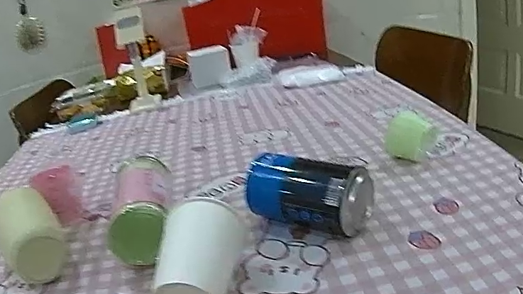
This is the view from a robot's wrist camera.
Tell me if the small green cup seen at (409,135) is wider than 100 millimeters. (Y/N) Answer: N
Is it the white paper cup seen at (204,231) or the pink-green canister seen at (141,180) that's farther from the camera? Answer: the pink-green canister
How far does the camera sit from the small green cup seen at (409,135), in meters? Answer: 0.504 meters
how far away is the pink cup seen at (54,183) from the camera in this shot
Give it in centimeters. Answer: 47.2 centimeters
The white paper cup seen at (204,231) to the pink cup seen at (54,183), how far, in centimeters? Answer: 25.4 centimeters
